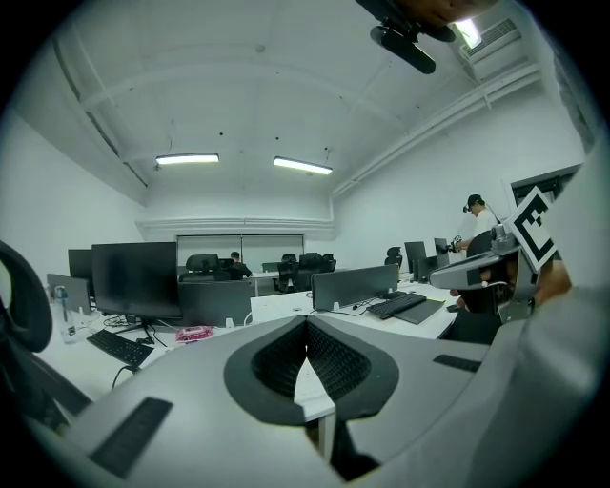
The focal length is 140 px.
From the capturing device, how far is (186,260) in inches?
124.74

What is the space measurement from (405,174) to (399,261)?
1588mm

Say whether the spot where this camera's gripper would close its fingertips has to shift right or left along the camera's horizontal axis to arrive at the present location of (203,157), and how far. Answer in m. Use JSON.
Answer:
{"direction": "left", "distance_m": 1.709}

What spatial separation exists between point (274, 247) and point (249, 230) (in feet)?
2.985

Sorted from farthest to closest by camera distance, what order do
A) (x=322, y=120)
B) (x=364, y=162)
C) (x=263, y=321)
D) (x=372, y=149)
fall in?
1. (x=364, y=162)
2. (x=372, y=149)
3. (x=322, y=120)
4. (x=263, y=321)

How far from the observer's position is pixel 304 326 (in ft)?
0.323

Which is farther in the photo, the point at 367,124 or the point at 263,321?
the point at 367,124

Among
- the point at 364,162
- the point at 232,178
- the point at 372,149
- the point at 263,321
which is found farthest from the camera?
the point at 232,178

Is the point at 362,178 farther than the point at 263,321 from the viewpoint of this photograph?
Yes

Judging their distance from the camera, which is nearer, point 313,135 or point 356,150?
point 313,135

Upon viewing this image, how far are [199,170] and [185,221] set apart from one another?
1.342 metres

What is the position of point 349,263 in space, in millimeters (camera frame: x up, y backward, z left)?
(-481, -3697, -1180)

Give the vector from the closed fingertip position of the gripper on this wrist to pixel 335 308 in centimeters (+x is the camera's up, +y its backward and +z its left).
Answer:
(-35.7, -77.1, -19.5)

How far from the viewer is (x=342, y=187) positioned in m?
3.538

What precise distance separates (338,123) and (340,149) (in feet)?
2.259

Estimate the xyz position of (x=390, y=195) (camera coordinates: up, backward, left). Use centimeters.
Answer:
(98.5, -252.5, -169.5)

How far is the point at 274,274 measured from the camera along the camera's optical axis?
3225 mm

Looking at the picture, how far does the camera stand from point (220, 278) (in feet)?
4.334

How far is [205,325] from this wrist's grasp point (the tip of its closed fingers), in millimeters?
833

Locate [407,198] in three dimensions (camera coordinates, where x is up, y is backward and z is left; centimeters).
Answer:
(83.6, -218.5, -183.2)

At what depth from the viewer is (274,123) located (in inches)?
81.98

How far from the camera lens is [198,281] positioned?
119.8 cm

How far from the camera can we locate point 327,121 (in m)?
2.093

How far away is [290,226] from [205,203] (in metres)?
2.208

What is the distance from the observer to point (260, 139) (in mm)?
2400

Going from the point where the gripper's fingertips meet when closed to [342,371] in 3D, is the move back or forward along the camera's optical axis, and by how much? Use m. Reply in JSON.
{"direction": "back", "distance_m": 0.048}

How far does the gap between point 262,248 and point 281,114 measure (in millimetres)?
3155
